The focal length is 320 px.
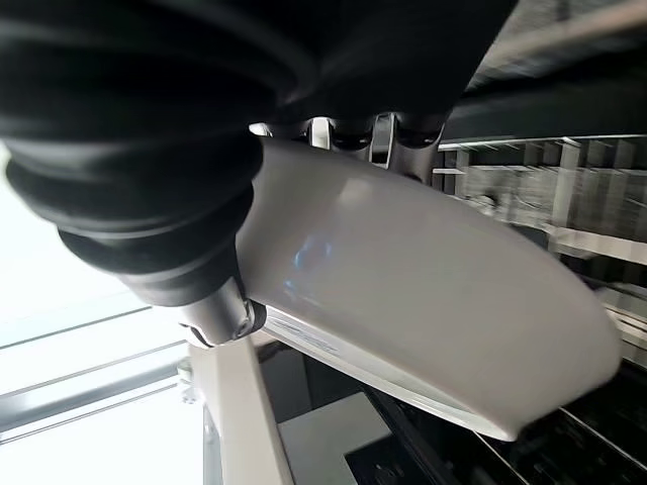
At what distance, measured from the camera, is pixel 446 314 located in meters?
0.090

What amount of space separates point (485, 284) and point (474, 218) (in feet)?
0.061

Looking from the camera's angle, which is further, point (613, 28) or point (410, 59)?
point (613, 28)

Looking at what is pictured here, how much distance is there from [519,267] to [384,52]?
0.065 metres

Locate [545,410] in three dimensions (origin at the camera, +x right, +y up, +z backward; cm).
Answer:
(8.2, -5.3, -11.0)

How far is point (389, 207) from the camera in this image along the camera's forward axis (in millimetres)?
81

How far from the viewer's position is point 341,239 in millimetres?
85

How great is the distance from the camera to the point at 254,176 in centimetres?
6.7

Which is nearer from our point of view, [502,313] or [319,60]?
[319,60]

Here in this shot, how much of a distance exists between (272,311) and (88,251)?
0.056 m

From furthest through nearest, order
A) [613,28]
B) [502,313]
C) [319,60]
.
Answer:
[613,28], [502,313], [319,60]

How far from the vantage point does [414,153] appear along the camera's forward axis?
5.56 inches

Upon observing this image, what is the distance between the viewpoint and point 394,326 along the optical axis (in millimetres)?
91

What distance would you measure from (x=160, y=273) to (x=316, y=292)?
4.2 centimetres

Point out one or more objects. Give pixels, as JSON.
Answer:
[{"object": "plate", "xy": [425, 303]}]

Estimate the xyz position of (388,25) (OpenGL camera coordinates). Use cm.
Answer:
(1.5, 4.5, -6.1)

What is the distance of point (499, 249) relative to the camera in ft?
0.278

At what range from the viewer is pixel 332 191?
0.278 ft
